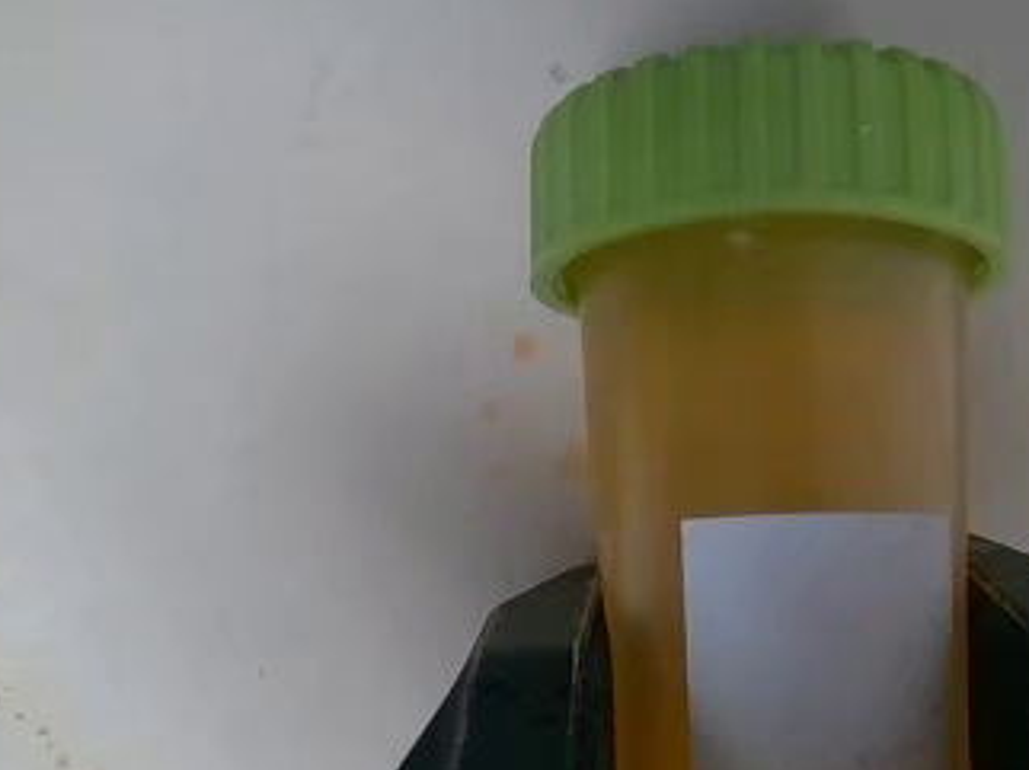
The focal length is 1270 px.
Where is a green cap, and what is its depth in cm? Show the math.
Pixel: (842, 129)
Edges: (532, 183), (1001, 154)
Apparent size = sqrt((1001 - 532)^2 + (183 - 154)^2) = 470 px
Physical size: about 3.2 cm
Distance = focal length * physical size / apparent size = 1270 * 3.2 / 470 = 8.6 cm
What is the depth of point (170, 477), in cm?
11.0
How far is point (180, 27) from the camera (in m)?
0.11
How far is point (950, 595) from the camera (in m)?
0.09
